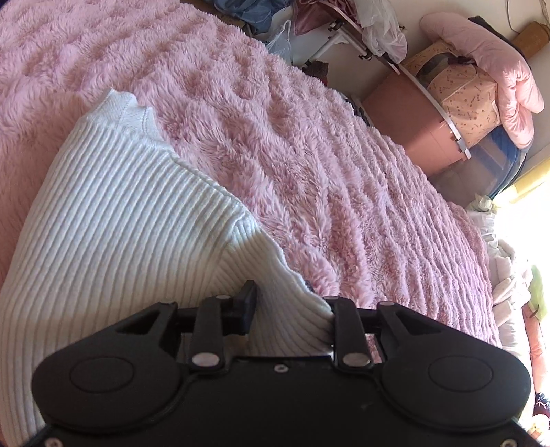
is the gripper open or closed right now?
it looks partly open, with a gap between the two fingertips.
Report the depth value at the pink fluffy blanket @ [309, 144]. Measure in millimetres. Roughly is fine.
The distance from the camera to the pink fluffy blanket @ [309, 144] is 352 millimetres.
Estimate the distance between the camera and the point @ [463, 92]. Measure in millimetres. Roughly is fine.
From where the picture was taken, the point @ [463, 92] is about 860 millimetres away.
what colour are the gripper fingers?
they're black.
The point @ [412, 127] to the point @ [463, 92], how far (millimetres)? Roughly is fine.
The segment joining the point @ [412, 127] and the point @ [463, 92] has a length of 337 millimetres.
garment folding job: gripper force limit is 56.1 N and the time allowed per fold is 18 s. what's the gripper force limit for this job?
the gripper force limit is 56.1 N.
The point @ [412, 127] vs the white ribbed knit garment @ [113, 220], which is nearer the lens?
Comparing the point @ [412, 127] with the white ribbed knit garment @ [113, 220], the nearer to the camera is the white ribbed knit garment.
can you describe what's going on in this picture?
a white ribbed knit item is lying on a fluffy pink surface, with two black gripper fingers at the bottom of the view. there's a clutter of bags and fabric in the background, and bright light on the right.
